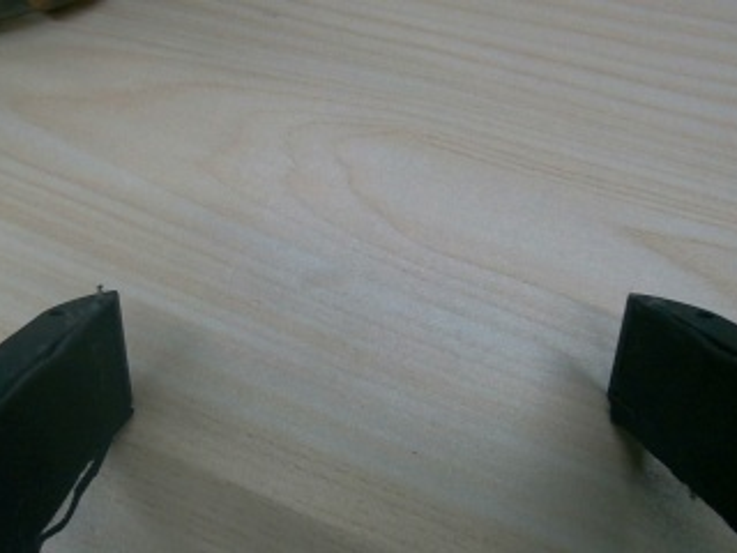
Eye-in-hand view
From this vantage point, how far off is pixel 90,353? Approx. 2.6 inches
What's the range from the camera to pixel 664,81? Approx. 5.6 inches
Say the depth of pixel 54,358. Approx. 2.3 inches
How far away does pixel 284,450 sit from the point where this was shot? Approx. 3.6 inches
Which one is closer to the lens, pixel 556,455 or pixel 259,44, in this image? Pixel 556,455
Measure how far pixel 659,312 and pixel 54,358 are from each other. Approx. 3.3 inches
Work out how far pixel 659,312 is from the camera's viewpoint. Approx. 3.0 inches
